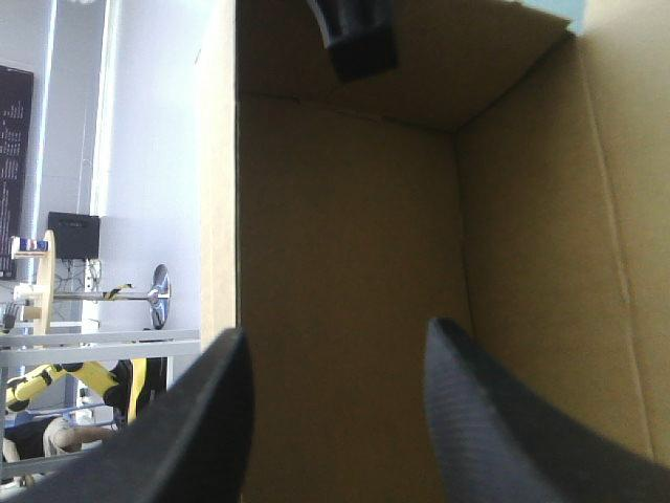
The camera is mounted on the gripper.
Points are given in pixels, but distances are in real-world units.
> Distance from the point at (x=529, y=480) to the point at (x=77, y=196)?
3.69m.
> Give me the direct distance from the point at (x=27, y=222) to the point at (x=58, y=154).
0.46m.
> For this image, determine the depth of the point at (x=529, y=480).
0.06m.
